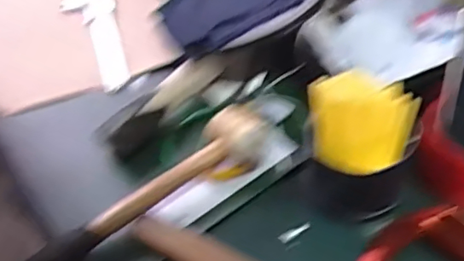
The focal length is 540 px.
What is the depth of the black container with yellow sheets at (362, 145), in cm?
50.9
